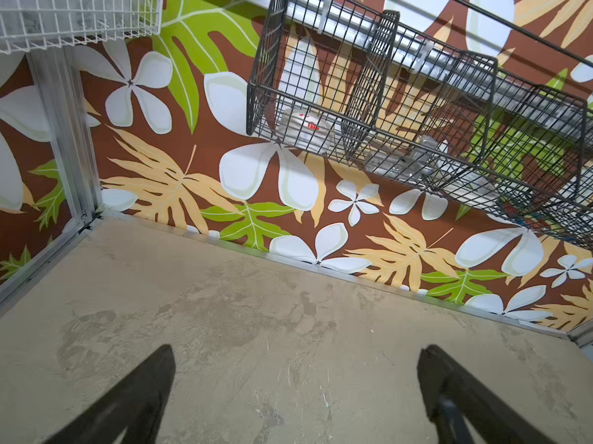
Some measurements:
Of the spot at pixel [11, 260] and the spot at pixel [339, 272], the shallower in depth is the spot at pixel [11, 260].
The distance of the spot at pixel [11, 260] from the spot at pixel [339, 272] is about 0.559 metres.
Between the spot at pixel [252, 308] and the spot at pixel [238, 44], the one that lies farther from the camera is the spot at pixel [252, 308].
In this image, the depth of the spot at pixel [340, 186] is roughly 0.453 metres.
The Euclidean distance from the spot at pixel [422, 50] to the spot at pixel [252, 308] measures 0.417 metres.
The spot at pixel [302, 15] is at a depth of 0.281 metres.
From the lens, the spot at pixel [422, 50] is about 0.293 metres away.
